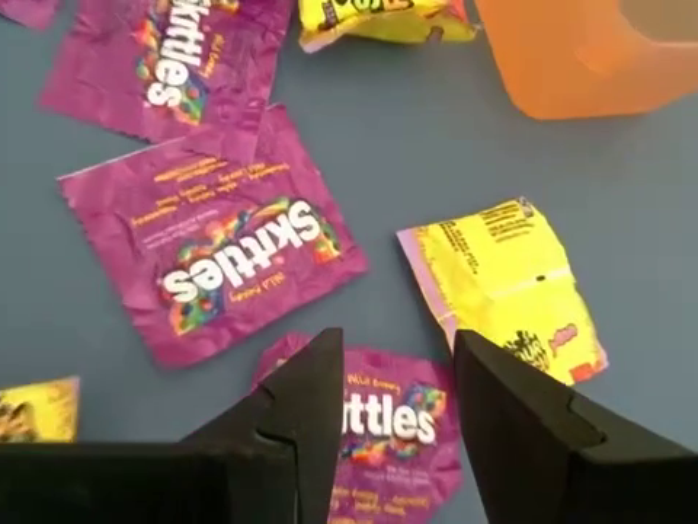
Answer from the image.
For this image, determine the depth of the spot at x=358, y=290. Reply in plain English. It's 179 millimetres away.
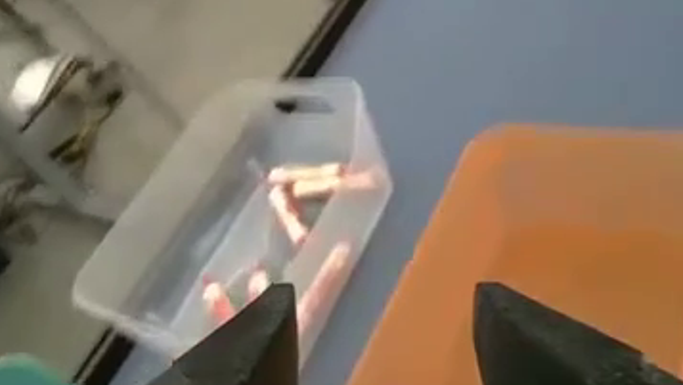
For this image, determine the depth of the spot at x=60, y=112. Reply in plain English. It's 2996 millimetres away.
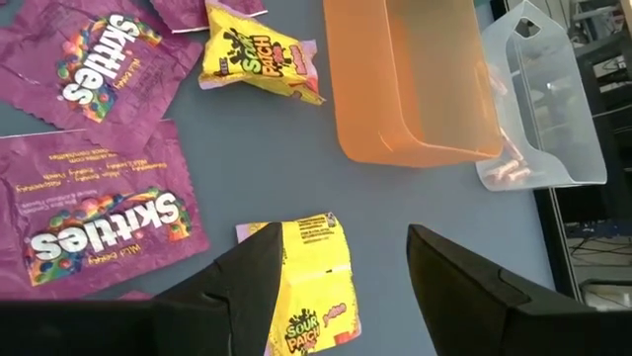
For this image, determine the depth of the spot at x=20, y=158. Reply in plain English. It's 134 millimetres away.
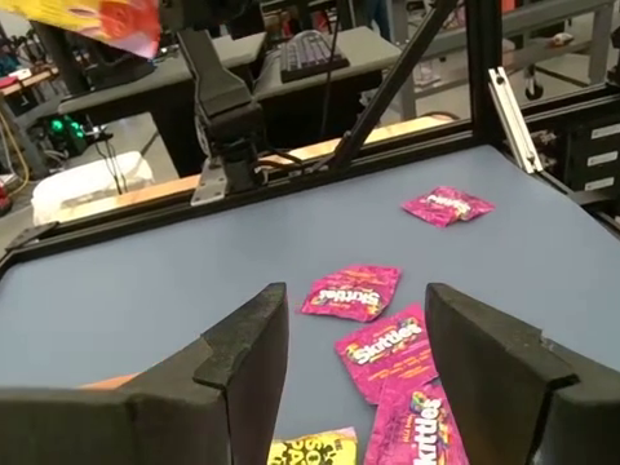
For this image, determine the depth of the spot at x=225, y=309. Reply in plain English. It's 424 millimetres away.
